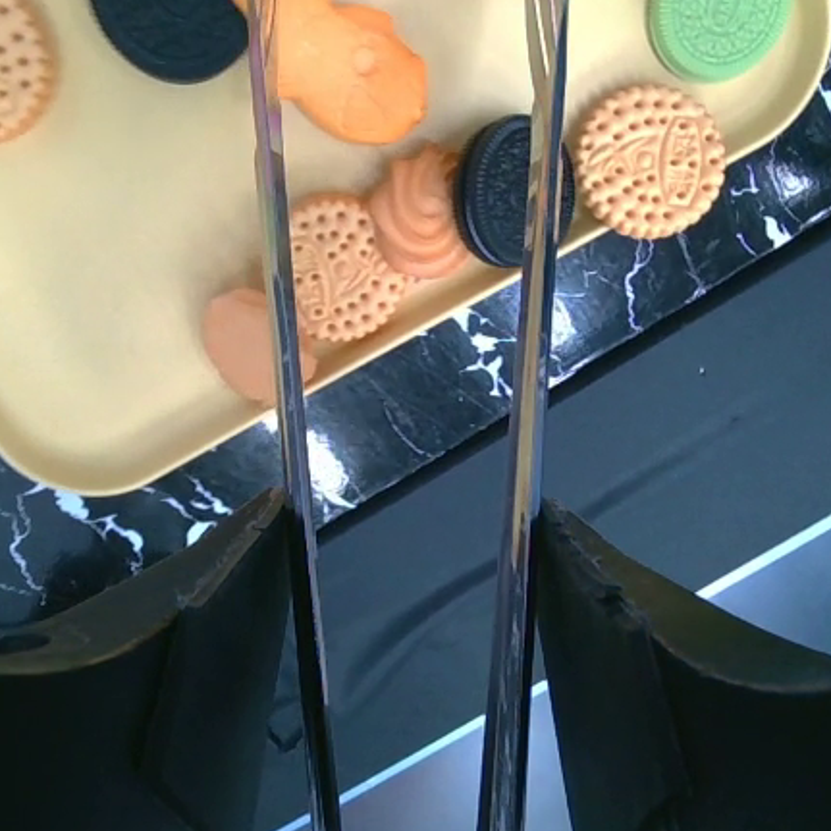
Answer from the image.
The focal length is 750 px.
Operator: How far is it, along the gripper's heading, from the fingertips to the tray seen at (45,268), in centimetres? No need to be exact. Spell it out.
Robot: Eleven centimetres.
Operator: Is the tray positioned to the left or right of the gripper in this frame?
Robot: Left.
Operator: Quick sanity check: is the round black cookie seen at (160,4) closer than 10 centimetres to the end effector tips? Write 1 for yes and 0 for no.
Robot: 0
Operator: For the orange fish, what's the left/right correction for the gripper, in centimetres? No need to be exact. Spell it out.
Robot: Two centimetres left.
